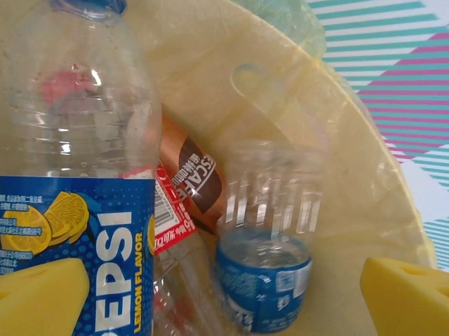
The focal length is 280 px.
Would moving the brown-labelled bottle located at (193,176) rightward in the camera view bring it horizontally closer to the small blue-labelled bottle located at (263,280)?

yes

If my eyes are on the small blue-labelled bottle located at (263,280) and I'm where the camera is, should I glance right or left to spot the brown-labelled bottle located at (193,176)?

left

